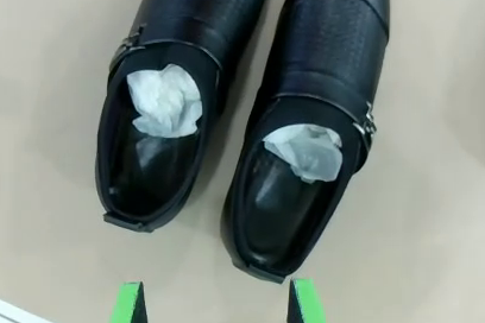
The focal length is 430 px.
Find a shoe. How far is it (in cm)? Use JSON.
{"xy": [194, 24], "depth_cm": 25.2}
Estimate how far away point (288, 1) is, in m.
0.30
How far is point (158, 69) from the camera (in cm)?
25.0
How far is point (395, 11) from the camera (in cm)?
31.6
